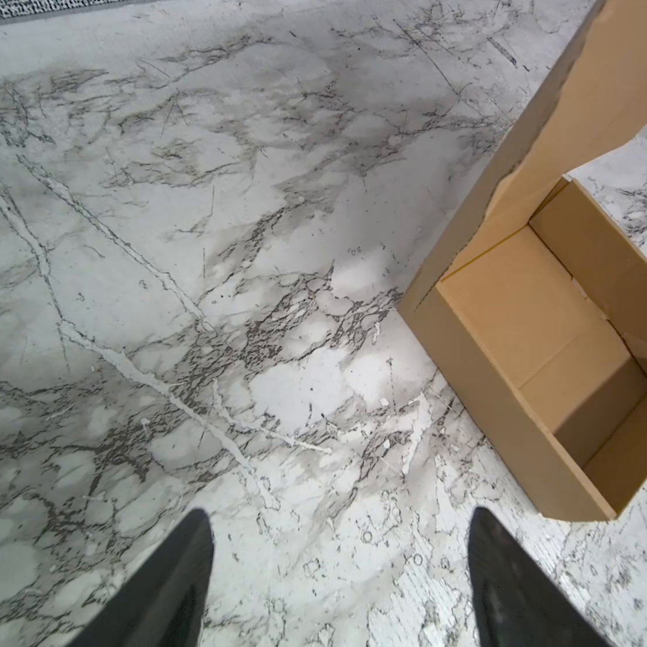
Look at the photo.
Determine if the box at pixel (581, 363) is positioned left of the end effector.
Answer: No.
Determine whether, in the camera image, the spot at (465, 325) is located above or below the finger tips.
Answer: Above.
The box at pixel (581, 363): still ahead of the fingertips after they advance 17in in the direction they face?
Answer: No.
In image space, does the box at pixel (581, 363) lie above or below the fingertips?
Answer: Above.
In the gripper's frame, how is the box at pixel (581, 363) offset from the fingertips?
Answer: Right: 7.2in; down: 2.9in; forward: 7.0in.
